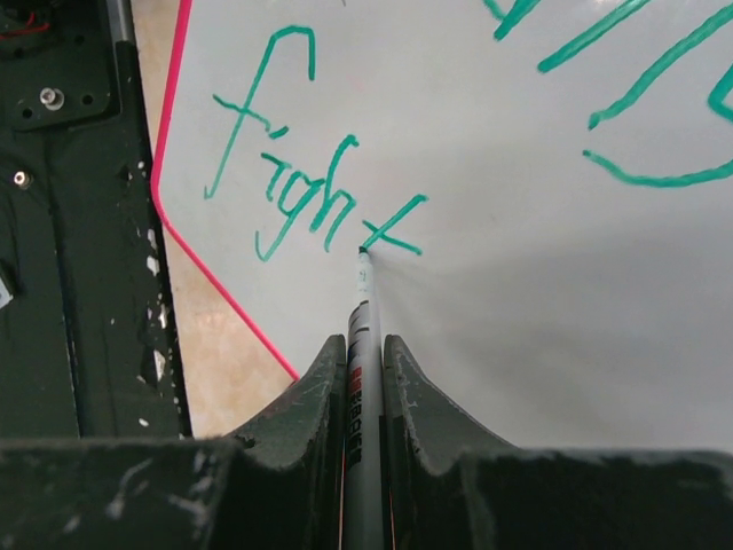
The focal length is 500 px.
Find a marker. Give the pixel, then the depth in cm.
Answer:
[361, 300], 16.1 cm

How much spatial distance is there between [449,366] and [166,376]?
0.191 m

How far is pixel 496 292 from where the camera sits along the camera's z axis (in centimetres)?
16.4

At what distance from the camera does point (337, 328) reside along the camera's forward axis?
0.228 meters

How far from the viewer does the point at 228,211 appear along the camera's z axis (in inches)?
9.49

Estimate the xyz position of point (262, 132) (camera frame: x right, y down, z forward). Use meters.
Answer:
(-0.042, -0.058, 0.202)

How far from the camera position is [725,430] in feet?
0.439

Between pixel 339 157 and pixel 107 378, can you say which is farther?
pixel 107 378

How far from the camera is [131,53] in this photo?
1.055ft

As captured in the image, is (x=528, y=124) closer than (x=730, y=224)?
No

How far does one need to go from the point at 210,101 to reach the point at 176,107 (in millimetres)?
25

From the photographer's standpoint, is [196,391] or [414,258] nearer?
[414,258]

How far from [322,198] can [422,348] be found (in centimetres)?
7.2

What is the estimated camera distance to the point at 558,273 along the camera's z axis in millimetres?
147

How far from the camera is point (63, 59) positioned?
0.316m

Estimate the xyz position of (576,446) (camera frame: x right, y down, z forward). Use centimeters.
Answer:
(7.4, 6.0, 16.9)

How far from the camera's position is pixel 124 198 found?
0.314 m

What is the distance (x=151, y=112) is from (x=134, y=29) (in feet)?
0.195
